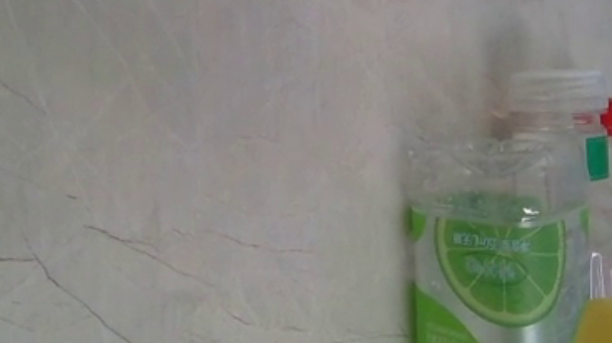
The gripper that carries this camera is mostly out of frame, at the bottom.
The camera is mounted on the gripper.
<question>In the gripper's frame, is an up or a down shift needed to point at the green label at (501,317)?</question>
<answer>Down</answer>
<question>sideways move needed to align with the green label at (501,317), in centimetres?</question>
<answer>Right by 9.0 centimeters</answer>
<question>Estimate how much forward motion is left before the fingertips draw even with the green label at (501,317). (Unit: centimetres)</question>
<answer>~10.1 centimeters</answer>
